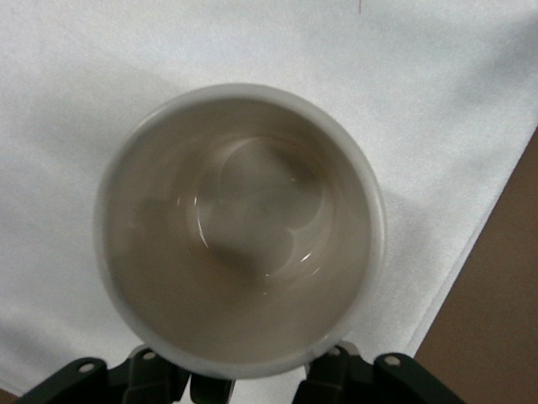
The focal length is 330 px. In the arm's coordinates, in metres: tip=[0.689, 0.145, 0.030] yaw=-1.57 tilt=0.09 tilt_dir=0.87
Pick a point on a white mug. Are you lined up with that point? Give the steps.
White mug: at (239, 228)
Spot straight below the gripper: (249, 321)
Offset right in the picture ≈ -0.006 m
Offset up in the picture ≈ 0.046 m
Picture right, in the arm's axes = (cos(yaw), sin(yaw)) = (cos(-1.57), sin(-1.57)) = (0.001, -1.000)
Picture up, in the arm's axes = (-sin(yaw), cos(yaw)) = (1.000, 0.001)
Move = offset right · picture right + offset up · picture up = -0.006 · (0.001, -1.000) + 0.046 · (1.000, 0.001) = (0.046, 0.006) m
Goal = tip + move = (0.689, 0.145) + (0.046, 0.006) = (0.735, 0.151) m
Distance to move = √(0.046² + 0.006²) = 0.046 m
Lined up (within 0.02 m)? 0.046 ≥ 0.02, so no
